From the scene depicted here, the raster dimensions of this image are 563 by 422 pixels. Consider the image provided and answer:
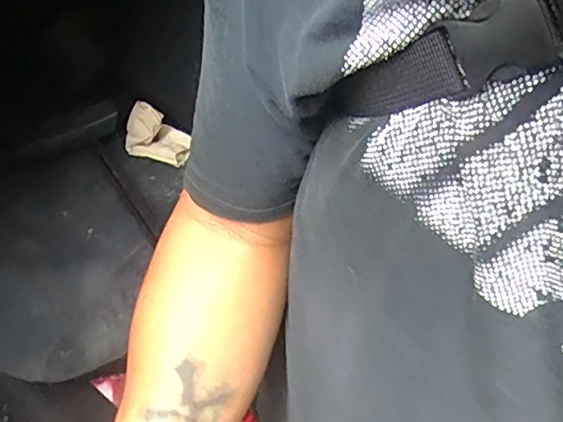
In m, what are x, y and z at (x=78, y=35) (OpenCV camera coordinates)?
(-0.346, -0.299, 0.925)

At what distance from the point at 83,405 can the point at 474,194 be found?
2.952 feet

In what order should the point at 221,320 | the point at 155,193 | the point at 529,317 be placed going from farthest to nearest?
1. the point at 155,193
2. the point at 221,320
3. the point at 529,317

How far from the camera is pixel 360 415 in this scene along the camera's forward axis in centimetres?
30.9

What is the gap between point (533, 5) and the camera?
179 mm

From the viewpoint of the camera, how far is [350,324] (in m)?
0.303

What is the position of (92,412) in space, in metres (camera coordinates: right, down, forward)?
(-0.326, 0.348, 0.934)

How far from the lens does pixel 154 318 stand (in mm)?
377

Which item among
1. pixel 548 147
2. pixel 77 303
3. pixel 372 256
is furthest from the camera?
pixel 77 303

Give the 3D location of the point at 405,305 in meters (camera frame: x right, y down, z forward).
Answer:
(0.061, 0.046, 0.264)

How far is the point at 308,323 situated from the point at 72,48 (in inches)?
30.70

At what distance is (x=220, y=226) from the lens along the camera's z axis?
0.373 m

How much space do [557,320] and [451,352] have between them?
0.177 feet

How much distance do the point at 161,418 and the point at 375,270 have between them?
7.09 inches

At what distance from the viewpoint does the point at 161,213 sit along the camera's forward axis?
0.918 m

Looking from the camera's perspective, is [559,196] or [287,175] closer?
[559,196]

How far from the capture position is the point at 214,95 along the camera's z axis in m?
0.319

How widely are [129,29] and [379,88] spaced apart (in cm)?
89.0

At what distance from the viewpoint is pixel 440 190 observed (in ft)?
0.736

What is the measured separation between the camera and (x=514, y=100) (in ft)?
0.649

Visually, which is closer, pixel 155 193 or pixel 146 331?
pixel 146 331

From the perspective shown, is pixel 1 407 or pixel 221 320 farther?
pixel 1 407

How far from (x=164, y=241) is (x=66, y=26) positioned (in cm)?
65.2
